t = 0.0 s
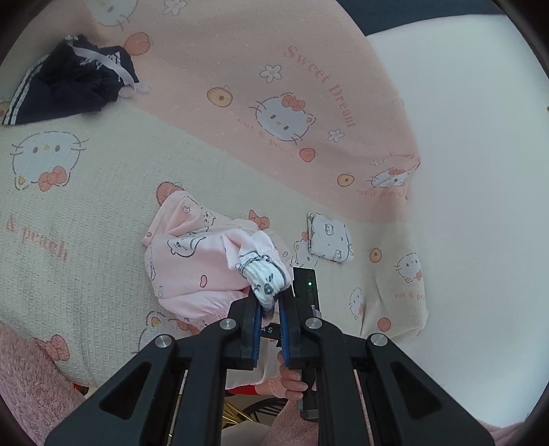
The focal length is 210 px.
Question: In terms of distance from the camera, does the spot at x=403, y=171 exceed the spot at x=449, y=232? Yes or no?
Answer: yes

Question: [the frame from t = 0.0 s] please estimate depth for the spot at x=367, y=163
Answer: about 678 millimetres

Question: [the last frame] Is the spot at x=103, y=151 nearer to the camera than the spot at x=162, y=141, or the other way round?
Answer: the spot at x=103, y=151

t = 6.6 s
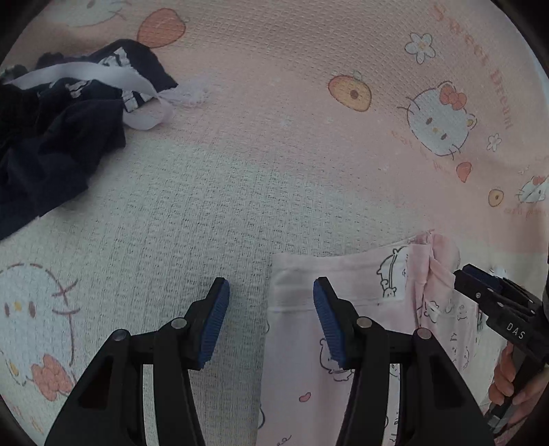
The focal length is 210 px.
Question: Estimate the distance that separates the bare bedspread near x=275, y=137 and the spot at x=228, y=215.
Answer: about 81 millimetres

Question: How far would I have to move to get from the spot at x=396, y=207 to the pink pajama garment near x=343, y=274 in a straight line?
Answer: about 104 millimetres

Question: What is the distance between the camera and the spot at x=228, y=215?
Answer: about 135 millimetres

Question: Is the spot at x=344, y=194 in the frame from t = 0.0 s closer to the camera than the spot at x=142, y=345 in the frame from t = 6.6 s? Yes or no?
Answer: no

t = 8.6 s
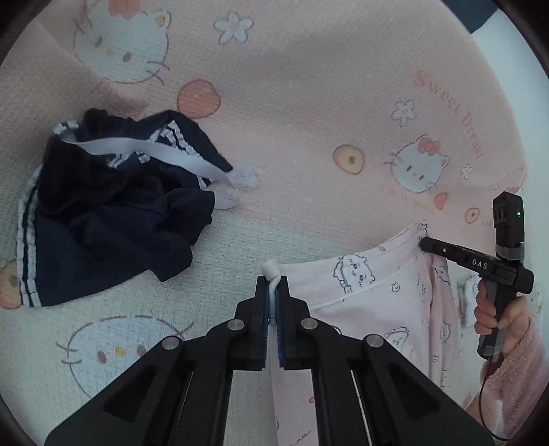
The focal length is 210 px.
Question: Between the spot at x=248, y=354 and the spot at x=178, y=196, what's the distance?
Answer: about 158 millimetres

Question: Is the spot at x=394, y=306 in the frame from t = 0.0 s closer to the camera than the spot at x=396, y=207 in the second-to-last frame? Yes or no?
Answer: no

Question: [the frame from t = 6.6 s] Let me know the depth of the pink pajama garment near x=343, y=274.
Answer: about 143 millimetres

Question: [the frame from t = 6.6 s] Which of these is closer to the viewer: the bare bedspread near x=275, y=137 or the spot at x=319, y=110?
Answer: the bare bedspread near x=275, y=137

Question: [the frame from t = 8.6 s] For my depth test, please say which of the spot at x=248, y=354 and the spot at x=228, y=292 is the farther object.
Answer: the spot at x=228, y=292

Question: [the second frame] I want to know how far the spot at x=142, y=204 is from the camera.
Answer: about 120 millimetres

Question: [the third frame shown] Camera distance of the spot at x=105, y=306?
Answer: about 140 millimetres

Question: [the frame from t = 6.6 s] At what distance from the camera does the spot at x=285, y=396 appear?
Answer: about 104 millimetres

